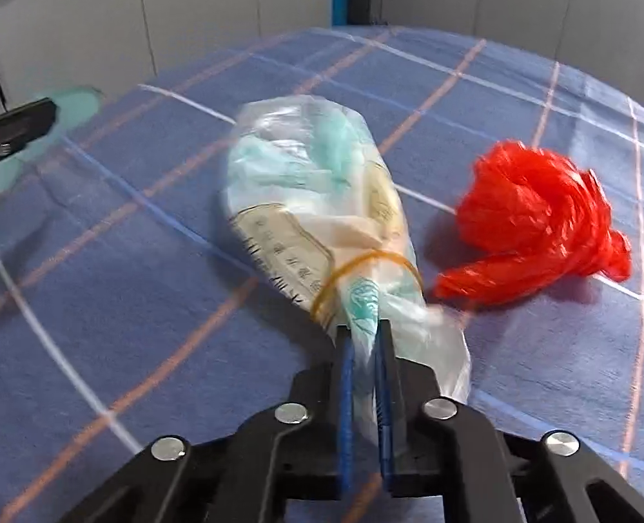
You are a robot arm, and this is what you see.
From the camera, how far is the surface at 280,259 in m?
0.143
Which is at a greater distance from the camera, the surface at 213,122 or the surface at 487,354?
surface at 213,122
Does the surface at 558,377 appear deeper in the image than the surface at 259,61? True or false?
False.
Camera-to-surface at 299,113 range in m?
0.171
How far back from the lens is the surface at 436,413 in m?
0.075
